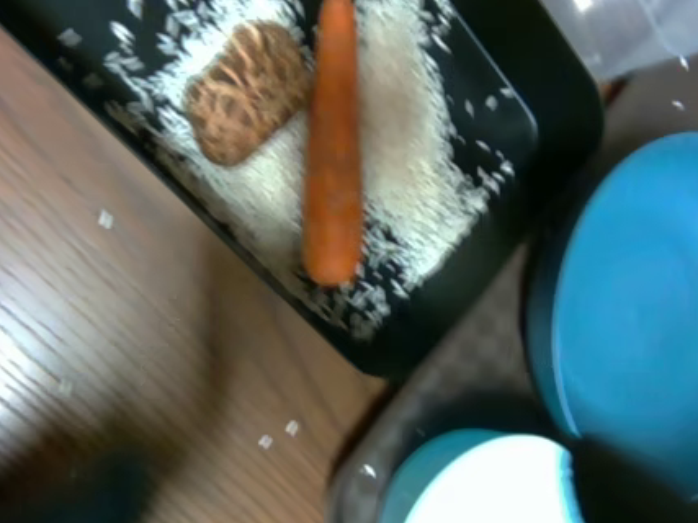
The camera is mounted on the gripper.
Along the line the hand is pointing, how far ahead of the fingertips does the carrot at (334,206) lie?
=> roughly 15.1 centimetres
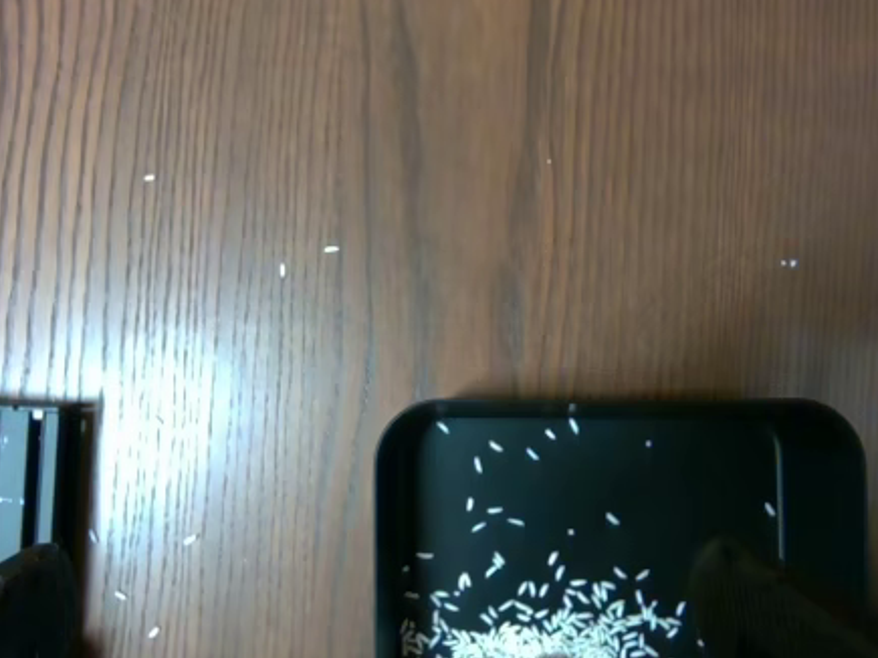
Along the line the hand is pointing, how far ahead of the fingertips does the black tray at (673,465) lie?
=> roughly 16.4 centimetres
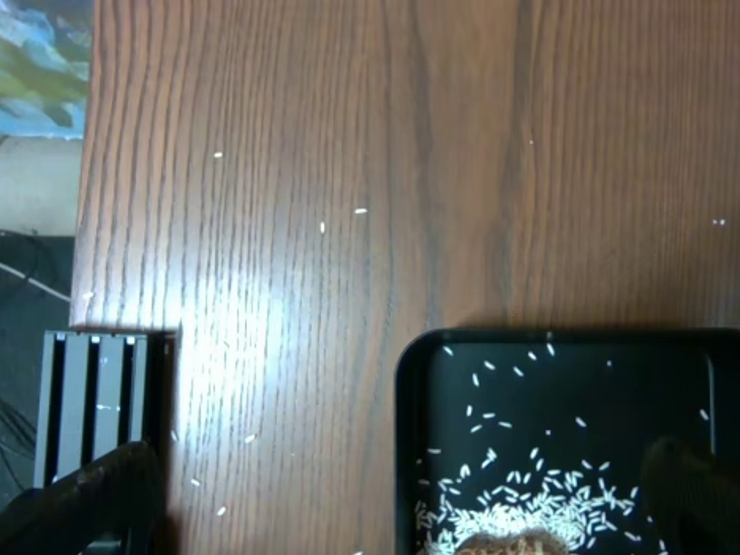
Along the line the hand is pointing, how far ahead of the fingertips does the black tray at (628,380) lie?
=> roughly 16.4 centimetres
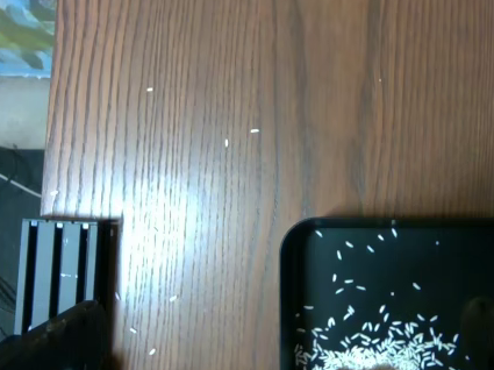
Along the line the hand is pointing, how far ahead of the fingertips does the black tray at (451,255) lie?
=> roughly 16.4 centimetres
